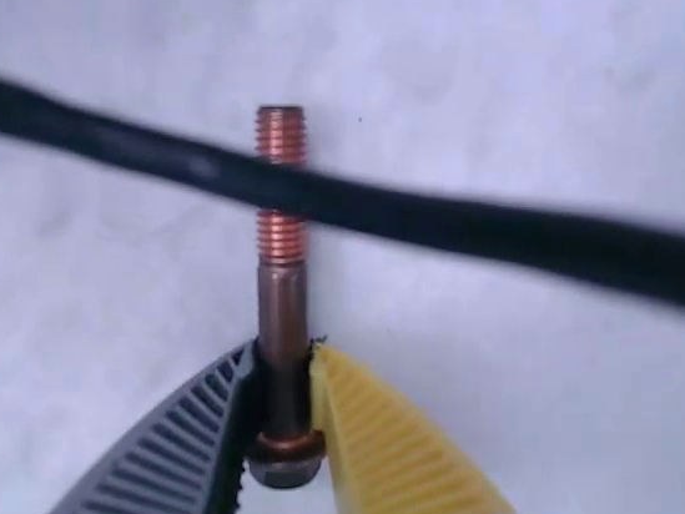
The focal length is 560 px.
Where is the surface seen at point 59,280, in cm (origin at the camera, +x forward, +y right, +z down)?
(13.1, -6.7, 0.5)

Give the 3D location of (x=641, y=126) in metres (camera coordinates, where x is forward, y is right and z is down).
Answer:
(0.136, 0.070, -0.031)

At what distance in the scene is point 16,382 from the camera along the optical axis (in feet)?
0.44

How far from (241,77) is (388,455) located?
8.3 cm

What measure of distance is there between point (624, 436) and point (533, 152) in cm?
8.3

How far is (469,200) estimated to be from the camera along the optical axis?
13.5 cm

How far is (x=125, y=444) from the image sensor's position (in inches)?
3.61

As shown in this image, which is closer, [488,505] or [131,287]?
[488,505]

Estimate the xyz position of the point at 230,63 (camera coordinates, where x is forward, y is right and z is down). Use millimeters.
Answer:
(122, -24, -41)

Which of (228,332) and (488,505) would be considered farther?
(228,332)

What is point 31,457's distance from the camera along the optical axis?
13.8cm

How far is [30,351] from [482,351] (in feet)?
0.36

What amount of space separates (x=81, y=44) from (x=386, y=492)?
10.6 centimetres

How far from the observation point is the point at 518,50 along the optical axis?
0.13m

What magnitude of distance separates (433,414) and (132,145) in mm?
98

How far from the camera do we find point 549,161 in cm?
13.5

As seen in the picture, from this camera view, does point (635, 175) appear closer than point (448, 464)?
No

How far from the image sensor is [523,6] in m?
0.13

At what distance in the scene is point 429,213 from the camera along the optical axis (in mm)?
135

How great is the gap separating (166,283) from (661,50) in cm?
12.7

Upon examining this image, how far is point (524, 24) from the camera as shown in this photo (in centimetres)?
12.8
